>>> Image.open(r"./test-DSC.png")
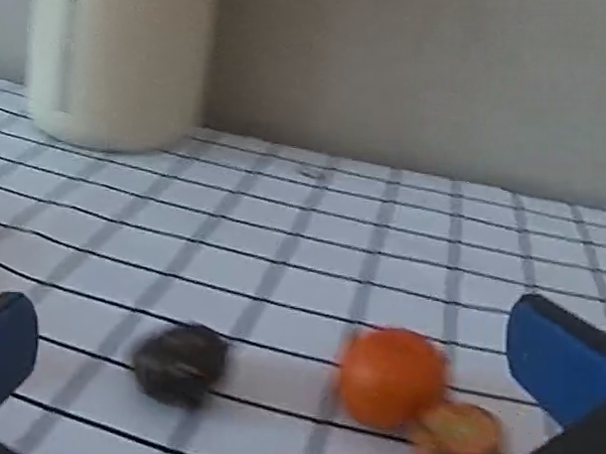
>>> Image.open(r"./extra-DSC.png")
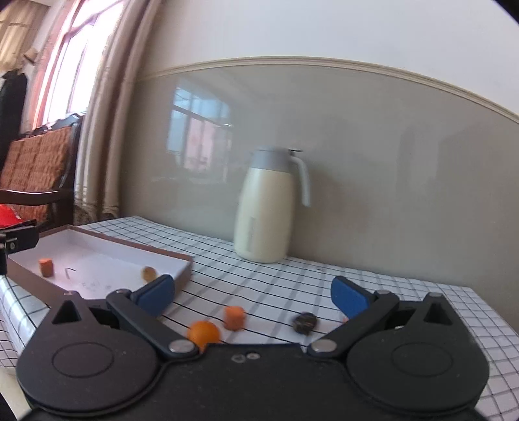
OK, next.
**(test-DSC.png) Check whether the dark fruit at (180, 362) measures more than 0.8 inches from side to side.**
Yep.

